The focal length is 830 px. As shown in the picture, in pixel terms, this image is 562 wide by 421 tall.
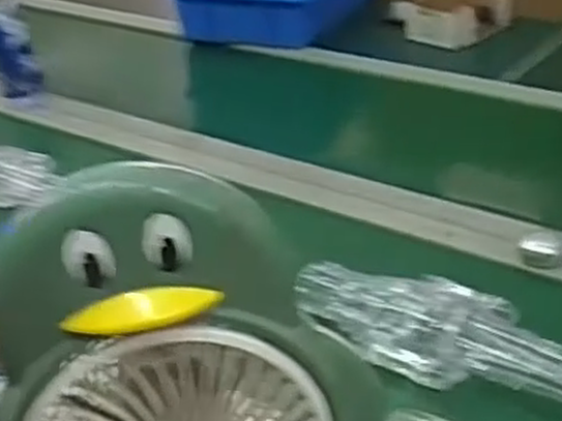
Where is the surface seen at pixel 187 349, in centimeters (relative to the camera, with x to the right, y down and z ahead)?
(-6.6, 10.0, 58.5)

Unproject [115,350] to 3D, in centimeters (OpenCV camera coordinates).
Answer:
(-9.1, 7.8, 45.4)

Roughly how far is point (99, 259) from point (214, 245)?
6.1 centimetres

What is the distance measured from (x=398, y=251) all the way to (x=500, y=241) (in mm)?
109

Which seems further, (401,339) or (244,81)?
(244,81)

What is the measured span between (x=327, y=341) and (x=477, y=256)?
417 millimetres

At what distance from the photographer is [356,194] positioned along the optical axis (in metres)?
1.045

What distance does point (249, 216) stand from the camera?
45.8cm

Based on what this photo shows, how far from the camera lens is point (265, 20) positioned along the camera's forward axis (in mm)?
1453

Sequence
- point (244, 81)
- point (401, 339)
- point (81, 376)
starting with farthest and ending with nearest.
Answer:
1. point (244, 81)
2. point (401, 339)
3. point (81, 376)

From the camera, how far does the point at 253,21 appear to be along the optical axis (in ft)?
4.781

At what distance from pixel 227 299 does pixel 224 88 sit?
3.939 feet

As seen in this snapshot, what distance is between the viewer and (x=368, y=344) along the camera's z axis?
70.6cm

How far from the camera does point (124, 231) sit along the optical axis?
446 mm

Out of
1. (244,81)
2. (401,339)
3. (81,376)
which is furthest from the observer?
(244,81)

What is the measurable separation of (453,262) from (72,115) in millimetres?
760

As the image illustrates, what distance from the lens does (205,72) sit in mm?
1614

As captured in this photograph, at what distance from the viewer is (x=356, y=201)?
1033 millimetres

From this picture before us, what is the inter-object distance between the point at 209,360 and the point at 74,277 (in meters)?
0.173

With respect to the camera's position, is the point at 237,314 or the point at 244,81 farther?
the point at 244,81

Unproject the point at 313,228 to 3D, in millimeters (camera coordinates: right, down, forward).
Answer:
(36, 21, 905)

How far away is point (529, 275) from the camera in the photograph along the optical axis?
0.838 metres

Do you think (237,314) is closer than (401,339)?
Yes
